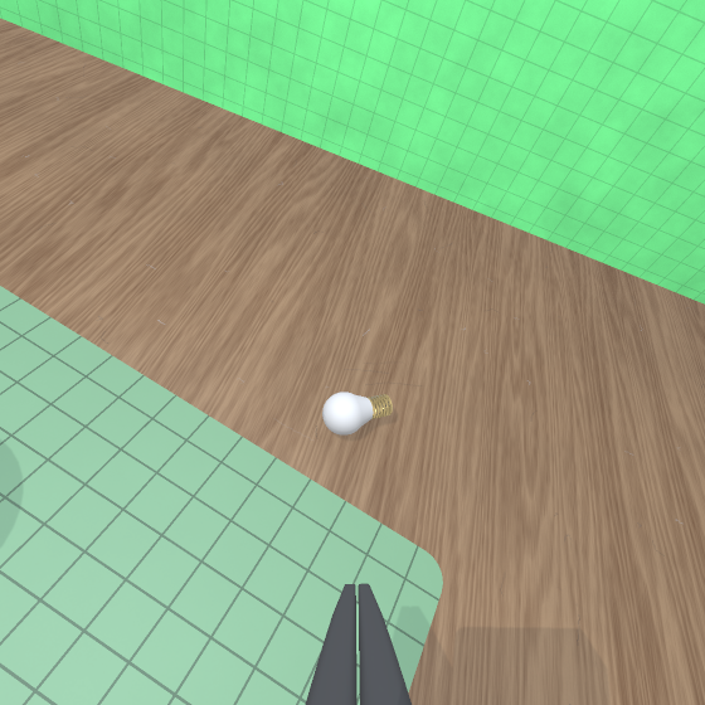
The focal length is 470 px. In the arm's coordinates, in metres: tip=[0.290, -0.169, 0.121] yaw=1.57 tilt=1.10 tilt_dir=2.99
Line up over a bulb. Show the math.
Bulb: pixel (354, 411)
Where the gripper would land if it went straight down: (307, 642)
Error right in the picture ≈ 0.014 m
Error up in the picture ≈ 0.095 m
Picture right, in the arm's axes = (cos(yaw), sin(yaw)) = (cos(1.57), sin(1.57)) = (0.001, 1.000)
Picture up, in the arm's axes = (-sin(yaw), cos(yaw)) = (-1.000, 0.001)
Move = error right * picture right + error up * picture up = 0.014 * (0.001, 1.000) + 0.095 * (-1.000, 0.001) = (-0.095, 0.014) m
Target = tip + move = (0.290, -0.169) + (-0.095, 0.014) = (0.195, -0.155) m
Length of the move = sqrt((-0.095)^2 + 0.014^2) = 0.096 m
Lined up already (within 0.02 m)? 0.096 >= 0.02, so no
